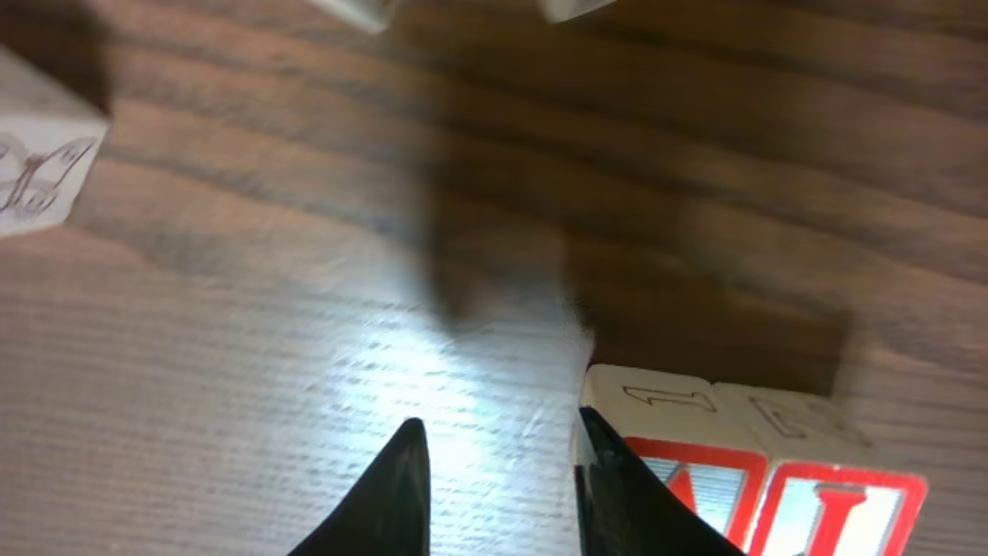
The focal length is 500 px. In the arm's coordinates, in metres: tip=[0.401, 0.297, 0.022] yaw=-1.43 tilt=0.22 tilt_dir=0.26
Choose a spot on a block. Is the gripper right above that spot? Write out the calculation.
Block: at (53, 128)
Going straight down, the gripper lands at: (492, 393)
Error right in the image ≈ -0.083 m
Error up in the image ≈ 0.061 m
Image right, in the arm's axes = (cos(yaw), sin(yaw)) = (cos(-1.43), sin(-1.43)) = (0.140, -0.990)
Image up, in the arm's axes = (-sin(yaw), cos(yaw)) = (0.990, 0.140)
Move = error right · image right + error up · image up = -0.083 · (0.140, -0.990) + 0.061 · (0.990, 0.140) = (0.049, 0.091) m
New position = tip + move = (0.401, 0.297) + (0.049, 0.091) = (0.450, 0.388) m
Length of the move = √(0.049² + 0.091²) = 0.103 m
Lined up (within 0.02 m)? 0.103 ≥ 0.02, so no
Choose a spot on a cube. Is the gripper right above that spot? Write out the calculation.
Cube: at (664, 410)
Going straight down, the gripper lands at: (492, 393)
Error right in the image ≈ 0.036 m
Error up in the image ≈ 0.006 m (measured in the arm's xy plane; from this camera angle, the point appears below the landing spot)
Image right, in the arm's axes = (cos(yaw), sin(yaw)) = (cos(-1.43), sin(-1.43)) = (0.140, -0.990)
Image up, in the arm's axes = (-sin(yaw), cos(yaw)) = (0.990, 0.140)
Move = error right · image right + error up · image up = 0.036 · (0.140, -0.990) + 0.006 · (0.990, 0.140) = (0.011, -0.035) m
New position = tip + move = (0.401, 0.297) + (0.011, -0.035) = (0.412, 0.262) m
Length of the move = √(0.011² + (-0.035)²) = 0.037 m
Lined up (within 0.02 m)? 0.037 ≥ 0.02, so no
